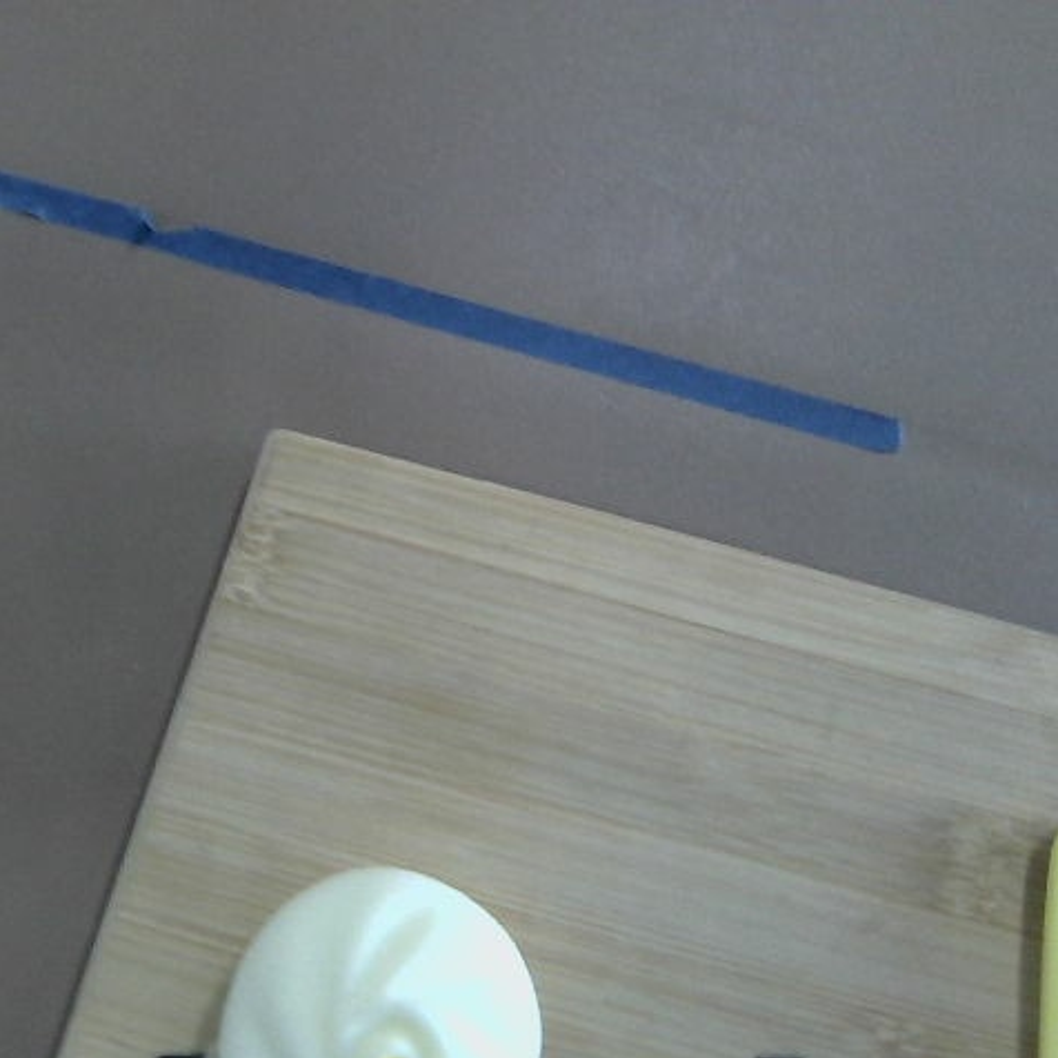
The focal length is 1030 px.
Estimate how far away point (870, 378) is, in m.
0.259
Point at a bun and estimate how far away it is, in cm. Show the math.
Location: (383, 979)
Opposite edges: (238, 966), (525, 966)
Size in pixels = 525 − 238 = 287 px
Physical size ≈ 5.3 cm
Depth = focal length × physical size ÷ size in pixels = 1030 × 5.3 ÷ 287 = 19.0 cm
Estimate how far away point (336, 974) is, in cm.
18.2
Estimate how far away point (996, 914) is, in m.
0.210
